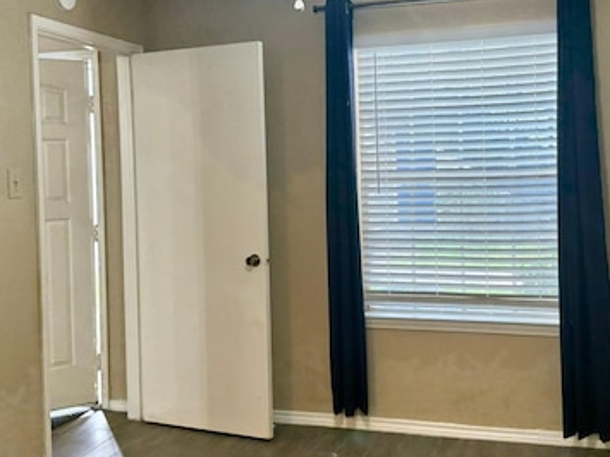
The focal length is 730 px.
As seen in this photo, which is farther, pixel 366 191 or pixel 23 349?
pixel 366 191

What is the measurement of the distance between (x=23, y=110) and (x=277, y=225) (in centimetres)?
143

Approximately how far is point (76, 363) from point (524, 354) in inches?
100

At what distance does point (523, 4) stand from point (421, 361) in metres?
1.86

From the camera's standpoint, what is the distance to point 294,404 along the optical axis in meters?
4.04

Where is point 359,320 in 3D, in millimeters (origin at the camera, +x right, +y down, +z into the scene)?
(283, 465, 3761)

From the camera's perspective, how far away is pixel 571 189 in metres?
3.34

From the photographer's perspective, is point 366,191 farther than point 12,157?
Yes

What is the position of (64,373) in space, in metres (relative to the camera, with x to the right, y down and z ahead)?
(-1.39, 0.84, 4.37)

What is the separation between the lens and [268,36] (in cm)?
393

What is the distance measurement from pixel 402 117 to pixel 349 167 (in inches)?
15.2

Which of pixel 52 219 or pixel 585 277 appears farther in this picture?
pixel 52 219

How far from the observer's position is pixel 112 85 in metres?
4.20

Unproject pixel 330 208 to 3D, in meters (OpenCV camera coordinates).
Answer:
(0.13, -0.10, 3.74)

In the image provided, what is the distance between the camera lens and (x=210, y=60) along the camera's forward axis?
3763 millimetres

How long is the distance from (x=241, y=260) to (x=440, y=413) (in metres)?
1.28

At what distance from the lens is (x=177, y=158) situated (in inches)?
153

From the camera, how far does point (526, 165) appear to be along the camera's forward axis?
353 centimetres

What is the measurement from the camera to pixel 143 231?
4.03 metres

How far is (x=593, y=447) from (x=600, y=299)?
721 mm

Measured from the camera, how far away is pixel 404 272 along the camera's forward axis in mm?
3810
